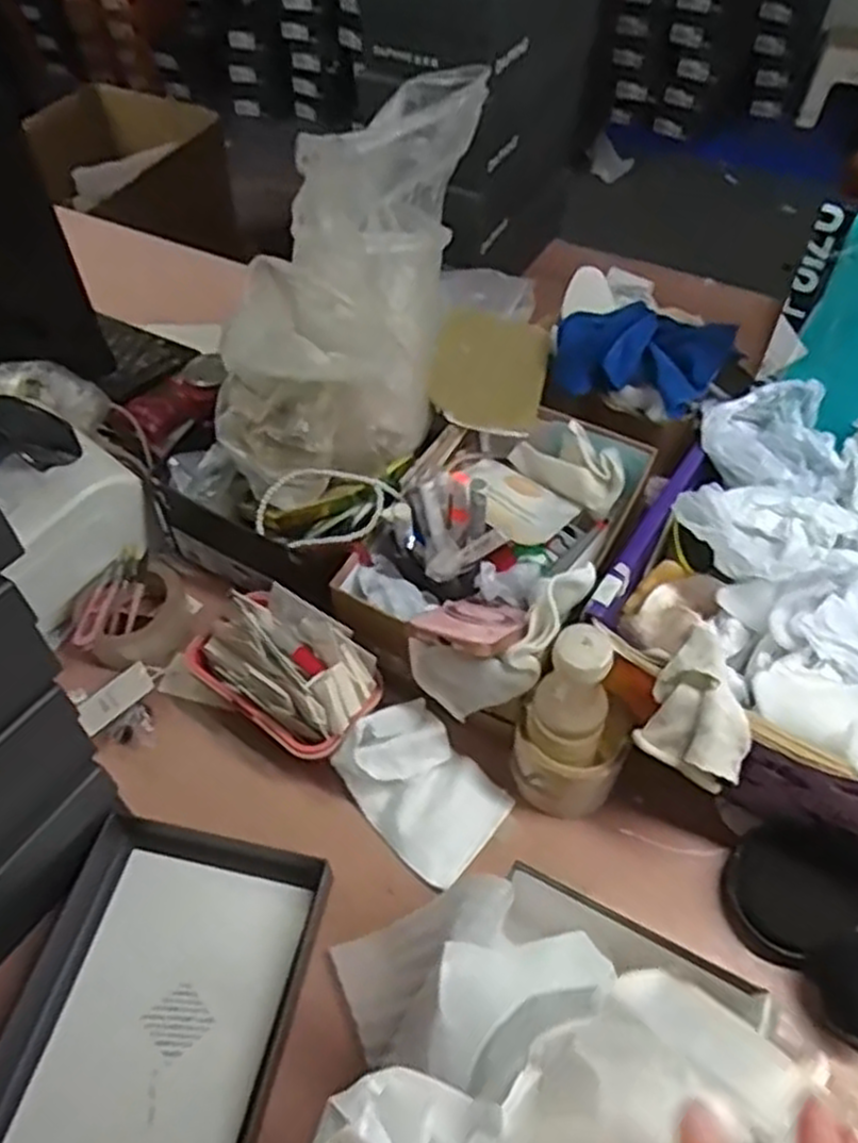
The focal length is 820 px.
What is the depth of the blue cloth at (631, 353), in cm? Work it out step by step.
Edges: (556, 328), (725, 365)
Real size ~ 17.1 cm
Size in pixels = sqrt((725 - 556)**2 + (365 - 328)**2) = 173 px
Depth = focal length * real size / size in pixels = 820 * 17.1 / 173 = 81.1 cm
